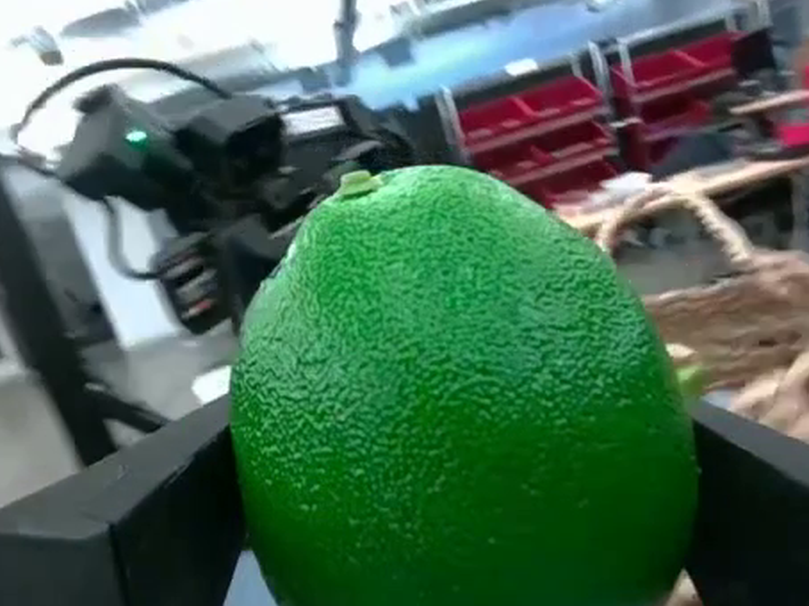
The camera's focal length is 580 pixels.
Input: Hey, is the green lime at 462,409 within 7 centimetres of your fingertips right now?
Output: Yes
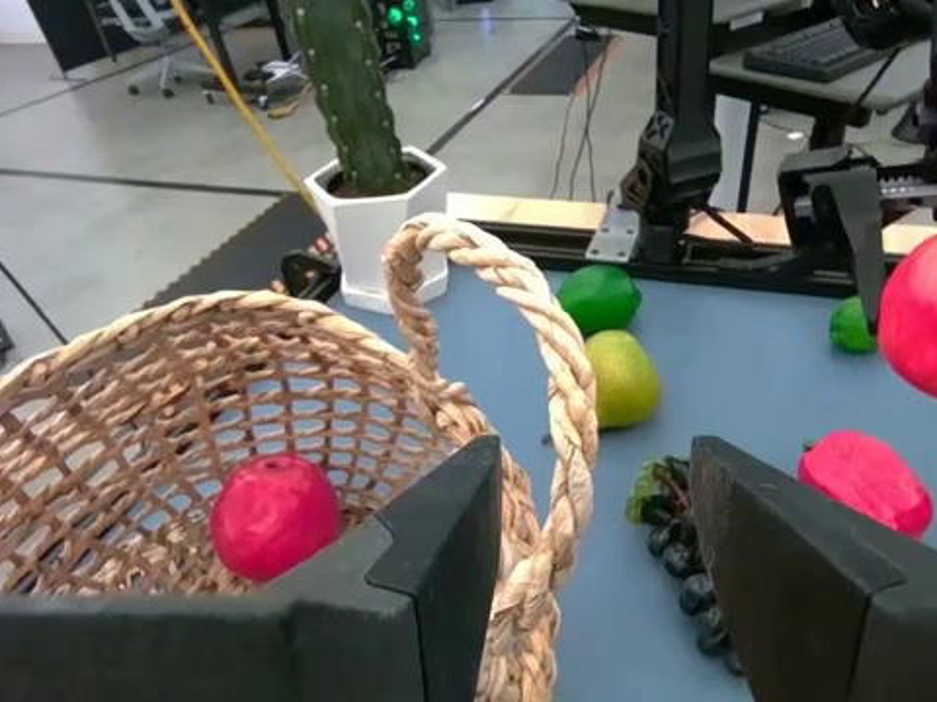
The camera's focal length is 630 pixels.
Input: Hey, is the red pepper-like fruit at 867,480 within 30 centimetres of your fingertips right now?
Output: No
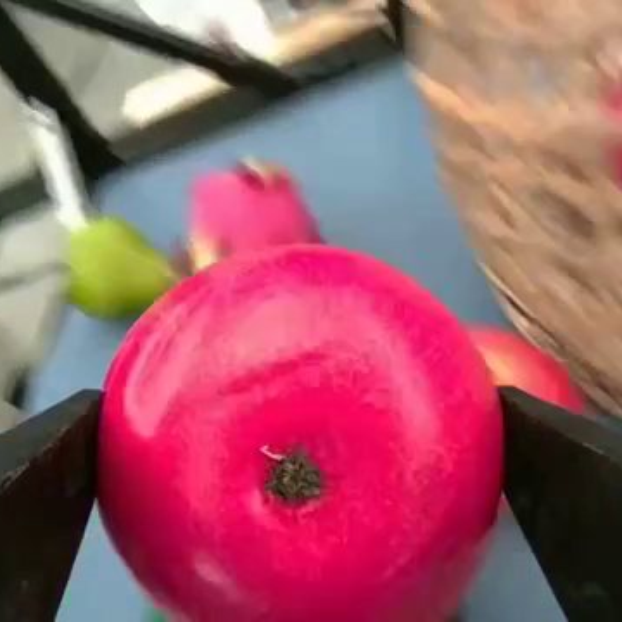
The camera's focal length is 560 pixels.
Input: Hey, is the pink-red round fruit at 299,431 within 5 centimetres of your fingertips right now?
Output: Yes
